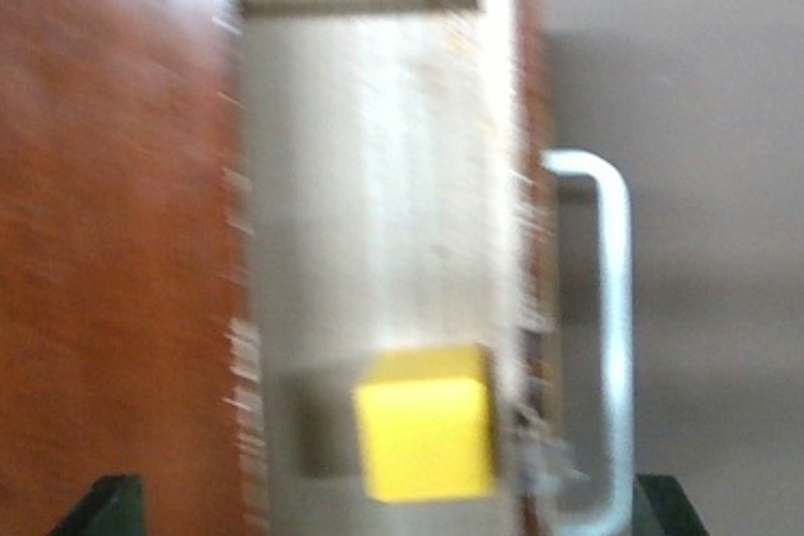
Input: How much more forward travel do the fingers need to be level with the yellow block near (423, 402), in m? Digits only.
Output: 0.16
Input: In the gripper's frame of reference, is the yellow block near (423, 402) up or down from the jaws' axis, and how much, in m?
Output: down: 0.04
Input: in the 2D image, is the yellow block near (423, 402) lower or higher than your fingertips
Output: higher
